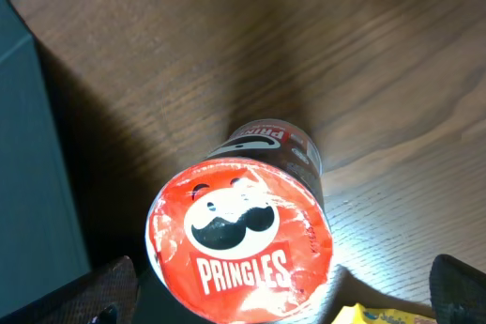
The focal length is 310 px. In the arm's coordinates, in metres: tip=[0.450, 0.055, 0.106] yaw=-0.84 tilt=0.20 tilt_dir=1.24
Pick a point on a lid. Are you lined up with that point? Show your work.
Lid: at (238, 236)
Going straight down, the gripper lands at: (282, 254)
Gap right in the image ≈ -0.016 m
Gap up in the image ≈ 0.006 m
Image right, in the arm's axes = (cos(yaw), sin(yaw)) = (cos(-0.84), sin(-0.84)) = (0.667, -0.745)
Image up, in the arm's axes = (-sin(yaw), cos(yaw)) = (0.745, 0.667)
Move = gap right × image right + gap up × image up = -0.016 × (0.667, -0.745) + 0.006 × (0.745, 0.667) = (-0.006, 0.016) m
New position = tip + move = (0.450, 0.055) + (-0.006, 0.016) = (0.444, 0.071) m
Distance to move = √((-0.006)² + 0.016²) = 0.017 m
Lined up (within 0.02 m)? 0.017 < 0.02, so yes
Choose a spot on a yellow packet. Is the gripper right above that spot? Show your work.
Yellow packet: at (359, 322)
Going straight down, the gripper lands at: (282, 254)
Gap right in the image ≈ 0.047 m
Gap up in the image ≈ -0.099 m
Image right, in the arm's axes = (cos(yaw), sin(yaw)) = (cos(-0.84), sin(-0.84)) = (0.667, -0.745)
Image up, in the arm's axes = (-sin(yaw), cos(yaw)) = (0.745, 0.667)
Move = gap right × image right + gap up × image up = 0.047 × (0.667, -0.745) + (-0.099) × (0.745, 0.667) = (-0.042, -0.101) m
New position = tip + move = (0.450, 0.055) + (-0.042, -0.101) = (0.408, -0.046) m
Distance to move = √((-0.042)² + (-0.101)²) = 0.109 m
Lined up (within 0.02 m)? 0.109 ≥ 0.02, so no
